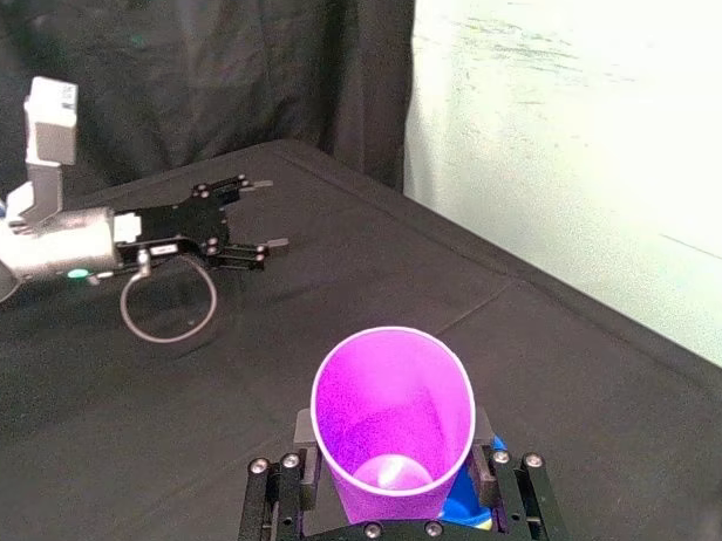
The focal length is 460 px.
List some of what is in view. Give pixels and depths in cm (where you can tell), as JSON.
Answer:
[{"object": "purple cup", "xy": [393, 419], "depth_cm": 19.7}, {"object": "blue cup", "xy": [471, 502]}]

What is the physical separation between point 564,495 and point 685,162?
1.635ft

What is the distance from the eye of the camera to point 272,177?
770mm

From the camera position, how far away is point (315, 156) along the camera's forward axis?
2.714 feet

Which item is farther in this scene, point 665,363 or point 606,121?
point 606,121

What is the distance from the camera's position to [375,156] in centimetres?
92.4

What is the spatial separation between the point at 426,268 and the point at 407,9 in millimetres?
490

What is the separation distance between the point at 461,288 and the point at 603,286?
0.395 m

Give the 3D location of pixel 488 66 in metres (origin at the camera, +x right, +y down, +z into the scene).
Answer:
(0.221, -0.357, 0.807)

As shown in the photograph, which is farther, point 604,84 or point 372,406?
point 604,84

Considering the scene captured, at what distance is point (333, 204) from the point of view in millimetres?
687

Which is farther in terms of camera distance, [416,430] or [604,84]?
[604,84]

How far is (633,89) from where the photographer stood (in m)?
0.623

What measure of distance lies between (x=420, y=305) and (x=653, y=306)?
17.68 inches

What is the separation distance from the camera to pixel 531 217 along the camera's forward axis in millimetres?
849

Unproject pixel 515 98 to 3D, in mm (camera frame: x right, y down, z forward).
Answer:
(262, -292, 786)

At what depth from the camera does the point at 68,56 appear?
26.32 inches

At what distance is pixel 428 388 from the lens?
18.2 cm
